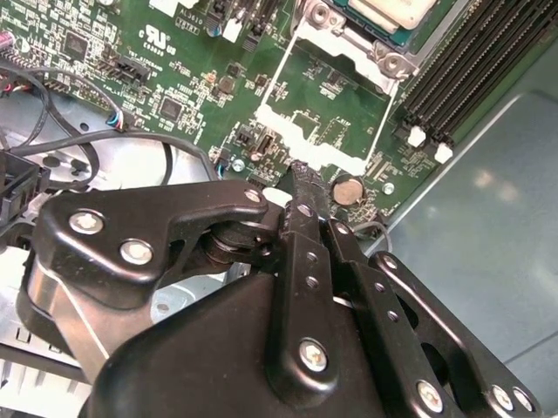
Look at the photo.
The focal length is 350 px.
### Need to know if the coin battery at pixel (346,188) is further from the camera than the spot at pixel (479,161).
yep

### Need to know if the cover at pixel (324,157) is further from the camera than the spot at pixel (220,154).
nope

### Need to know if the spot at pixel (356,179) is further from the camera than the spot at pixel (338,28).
yep

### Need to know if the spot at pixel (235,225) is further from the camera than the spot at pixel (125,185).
nope

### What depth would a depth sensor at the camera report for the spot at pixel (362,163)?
175 mm

